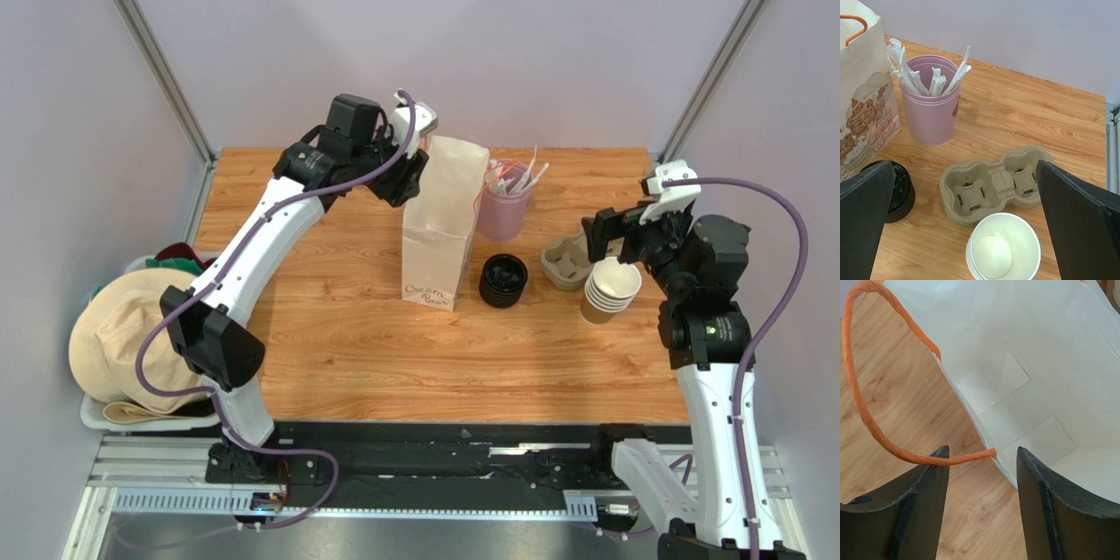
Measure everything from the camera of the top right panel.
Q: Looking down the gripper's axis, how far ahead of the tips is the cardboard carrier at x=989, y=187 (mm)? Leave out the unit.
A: 135
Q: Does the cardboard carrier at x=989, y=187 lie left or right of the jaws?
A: right
